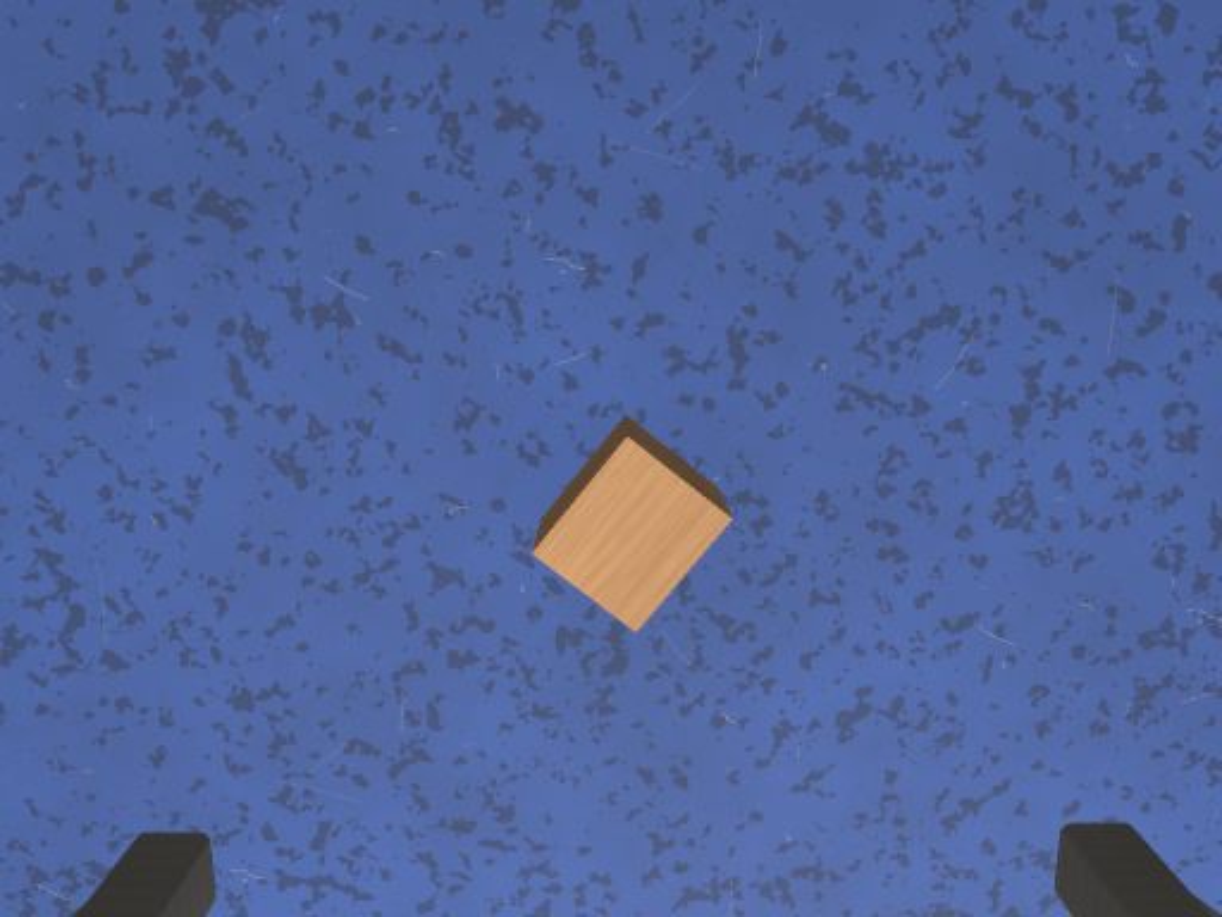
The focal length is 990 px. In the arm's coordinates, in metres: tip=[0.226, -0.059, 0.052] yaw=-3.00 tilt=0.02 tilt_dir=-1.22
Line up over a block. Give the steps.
Block: at (631, 524)
Spot straight below the gripper: (623, 542)
Error right in the image ~ 0.002 m
Error up in the image ~ 0.006 m
Image right, in the arm's axes = (cos(yaw), sin(yaw)) = (cos(-3.00), sin(-3.00)) = (-0.990, -0.141)
Image up, in the arm's axes = (-sin(yaw), cos(yaw)) = (0.141, -0.990)
Move = error right * image right + error up * image up = 0.002 * (-0.990, -0.141) + 0.006 * (0.141, -0.990) = (-0.001, -0.006) m
New position = tip + move = (0.226, -0.059) + (-0.001, -0.006) = (0.225, -0.065) m
Distance to move = sqrt((-0.001)**2 + (-0.006)**2) = 0.006 m
Lined up before moving (within 0.02 m)? 0.006 < 0.02, so yes
